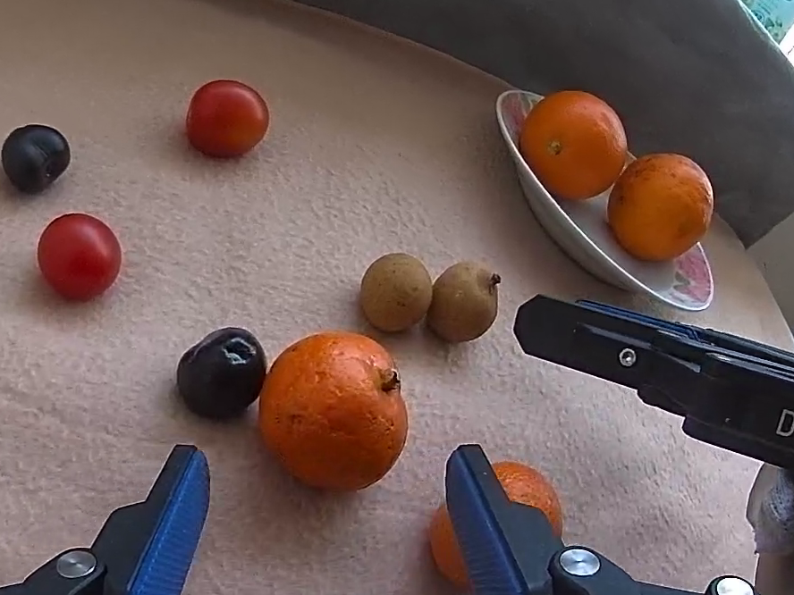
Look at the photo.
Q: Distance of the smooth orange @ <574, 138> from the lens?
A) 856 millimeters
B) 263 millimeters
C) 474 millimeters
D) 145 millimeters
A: B) 263 millimeters
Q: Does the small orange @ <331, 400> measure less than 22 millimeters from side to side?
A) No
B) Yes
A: A) No
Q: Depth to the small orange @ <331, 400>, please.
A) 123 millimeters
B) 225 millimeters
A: A) 123 millimeters
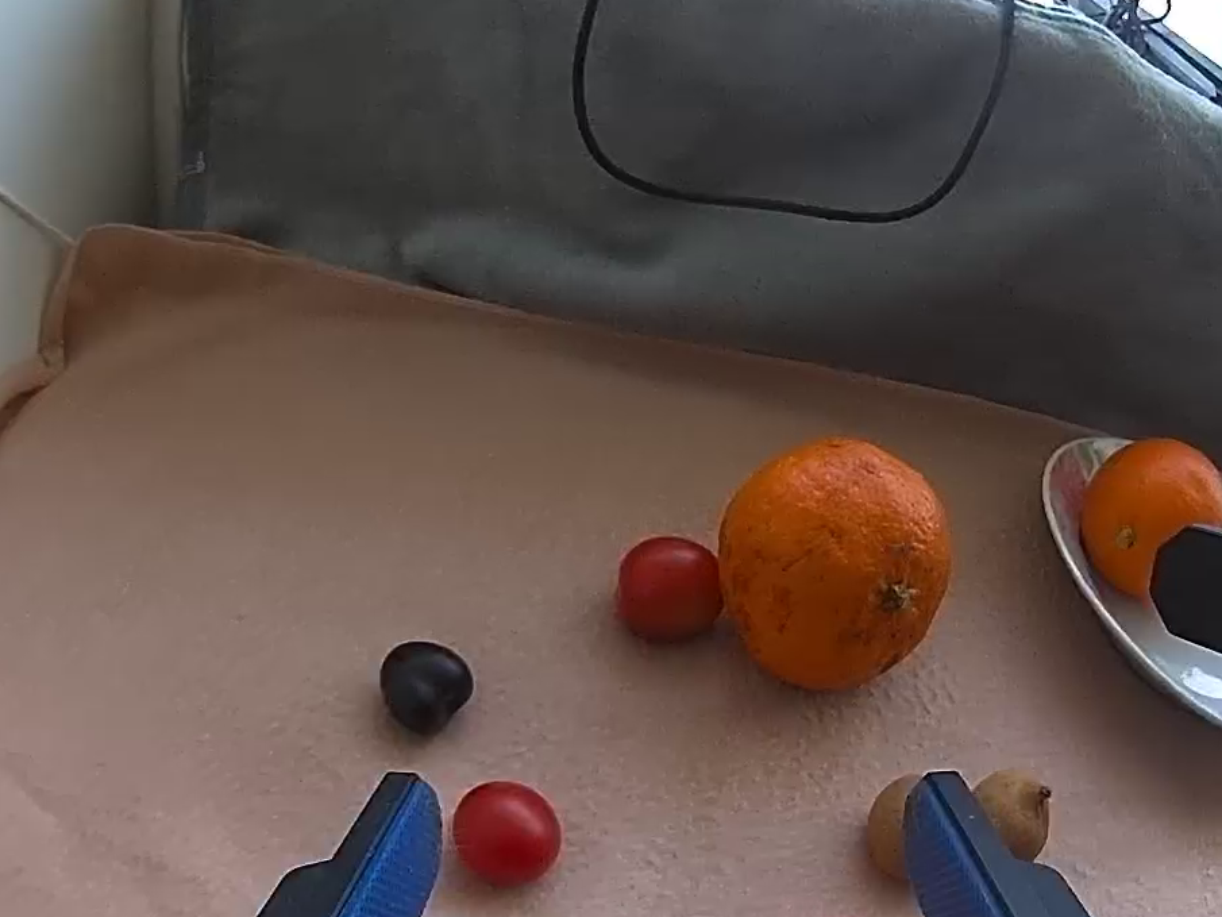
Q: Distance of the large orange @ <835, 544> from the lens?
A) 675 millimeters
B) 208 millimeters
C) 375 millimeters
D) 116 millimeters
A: B) 208 millimeters
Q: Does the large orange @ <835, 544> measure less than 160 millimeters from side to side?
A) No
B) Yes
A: B) Yes
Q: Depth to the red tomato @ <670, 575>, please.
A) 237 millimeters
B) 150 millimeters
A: A) 237 millimeters
